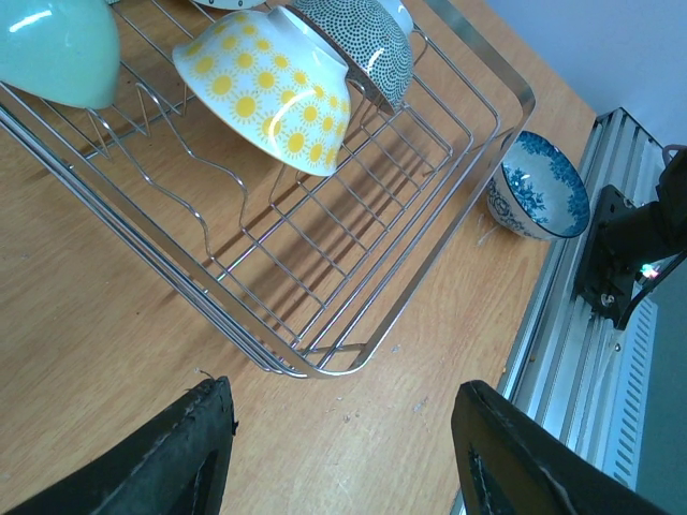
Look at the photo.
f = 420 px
Operator: If the camera panned right, would the blue floral bowl seen at 538,199's distance from the centre of the view grow? Answer in JSON.
Robot: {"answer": "no"}
Operator: Of two statements, 'the blue floral bowl seen at 538,199 is left of the centre' and 'the blue floral bowl seen at 538,199 is right of the centre', which is false, the second or the first? Answer in JSON.
Robot: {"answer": "the first"}
